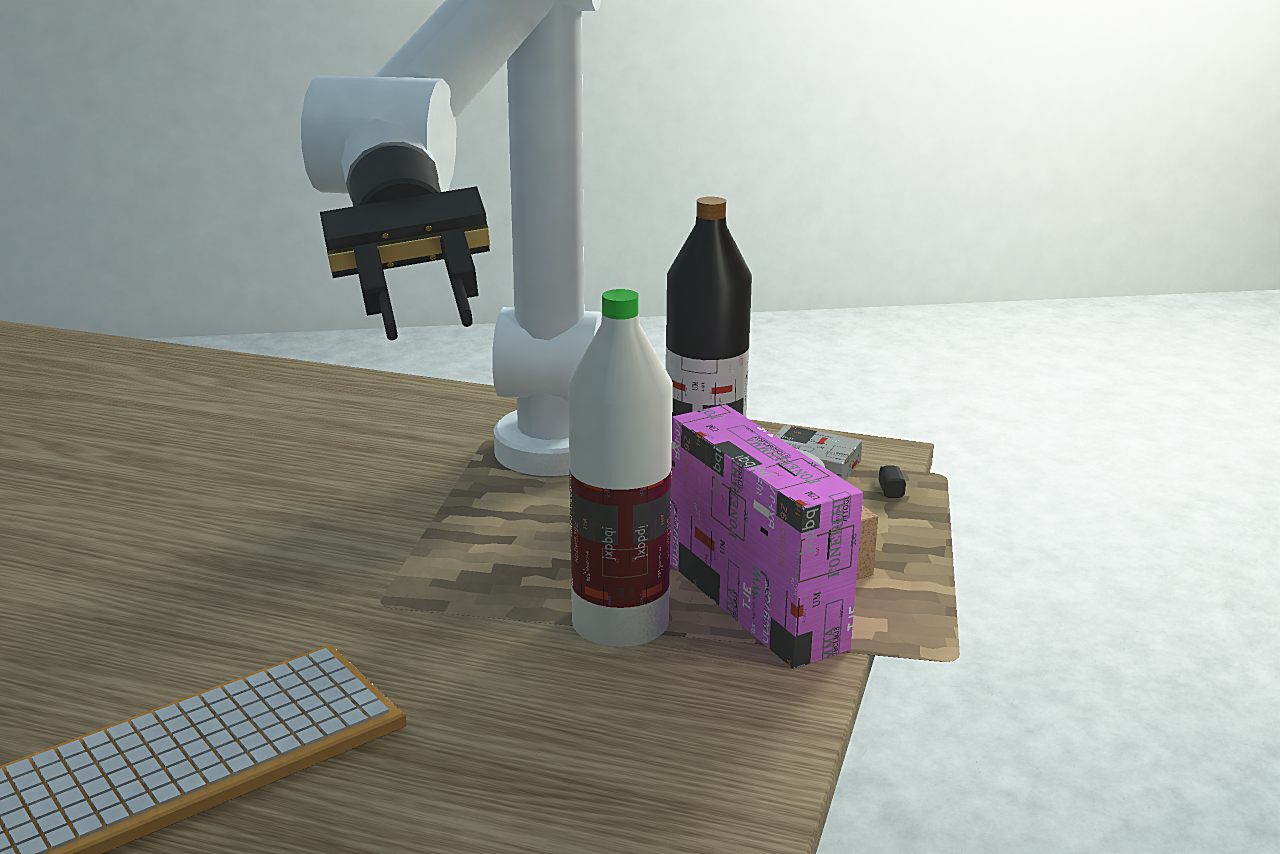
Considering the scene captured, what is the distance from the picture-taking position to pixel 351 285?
3870 mm

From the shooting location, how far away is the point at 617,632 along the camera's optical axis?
1.225m

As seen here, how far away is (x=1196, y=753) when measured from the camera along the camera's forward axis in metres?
2.199

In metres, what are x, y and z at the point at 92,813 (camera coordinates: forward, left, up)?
(1.002, 0.393, -0.277)

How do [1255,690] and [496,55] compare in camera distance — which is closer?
[496,55]

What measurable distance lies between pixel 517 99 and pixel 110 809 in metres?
0.769

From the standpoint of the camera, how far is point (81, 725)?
1124mm

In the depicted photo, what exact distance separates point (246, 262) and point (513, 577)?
270.5cm

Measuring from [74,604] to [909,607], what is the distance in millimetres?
772

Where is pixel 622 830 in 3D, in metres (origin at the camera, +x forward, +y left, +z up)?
(1.013, 0.013, -0.292)

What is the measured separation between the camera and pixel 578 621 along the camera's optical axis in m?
1.244

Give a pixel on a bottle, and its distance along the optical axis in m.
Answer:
(620, 481), 1.164 m

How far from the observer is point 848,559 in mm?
1185

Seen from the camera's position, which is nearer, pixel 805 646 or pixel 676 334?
pixel 805 646

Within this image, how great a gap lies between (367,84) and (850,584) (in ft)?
1.939

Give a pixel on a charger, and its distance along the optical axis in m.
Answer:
[892, 481], 1.486 m

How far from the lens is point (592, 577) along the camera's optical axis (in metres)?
1.210

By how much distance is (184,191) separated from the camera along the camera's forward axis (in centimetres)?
370.2
